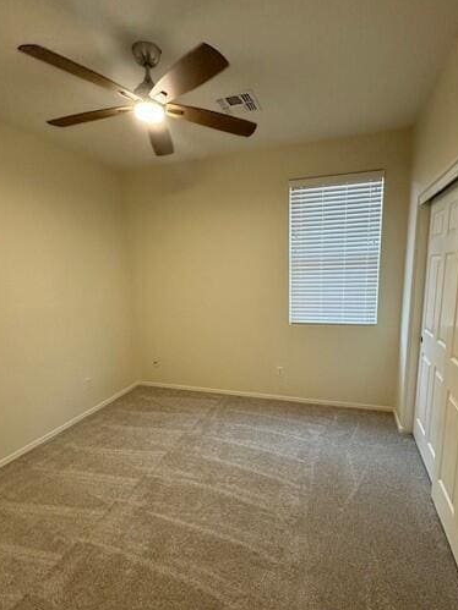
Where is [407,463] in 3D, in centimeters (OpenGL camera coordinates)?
(139, -125, -236)

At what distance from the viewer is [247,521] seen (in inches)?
74.0

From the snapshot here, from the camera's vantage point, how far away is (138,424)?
3.20 meters

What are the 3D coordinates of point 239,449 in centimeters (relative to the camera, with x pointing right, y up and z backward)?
(9, -126, -268)

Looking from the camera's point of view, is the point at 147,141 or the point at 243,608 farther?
the point at 147,141

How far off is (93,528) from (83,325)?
2093 mm

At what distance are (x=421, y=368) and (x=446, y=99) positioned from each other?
1.86 metres

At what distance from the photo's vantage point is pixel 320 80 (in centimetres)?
221

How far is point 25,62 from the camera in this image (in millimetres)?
2028

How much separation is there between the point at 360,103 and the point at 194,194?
1894mm

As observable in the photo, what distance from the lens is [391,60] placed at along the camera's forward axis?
6.57 ft

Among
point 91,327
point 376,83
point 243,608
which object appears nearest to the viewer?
point 243,608

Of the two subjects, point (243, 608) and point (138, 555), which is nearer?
point (243, 608)

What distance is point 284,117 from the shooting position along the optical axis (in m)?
2.73

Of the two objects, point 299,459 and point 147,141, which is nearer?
point 299,459

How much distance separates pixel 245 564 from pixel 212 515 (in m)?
0.40

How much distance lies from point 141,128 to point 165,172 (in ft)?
3.17

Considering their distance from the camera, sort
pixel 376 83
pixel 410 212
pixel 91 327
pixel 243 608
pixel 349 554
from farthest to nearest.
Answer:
pixel 91 327 → pixel 410 212 → pixel 376 83 → pixel 349 554 → pixel 243 608

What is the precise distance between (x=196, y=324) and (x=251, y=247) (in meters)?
1.15

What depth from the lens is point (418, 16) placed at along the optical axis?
166cm

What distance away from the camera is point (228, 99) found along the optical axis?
95.9 inches

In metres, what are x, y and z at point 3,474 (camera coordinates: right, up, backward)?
(-1.76, -1.33, -2.47)

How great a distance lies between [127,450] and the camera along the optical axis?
8.98 ft
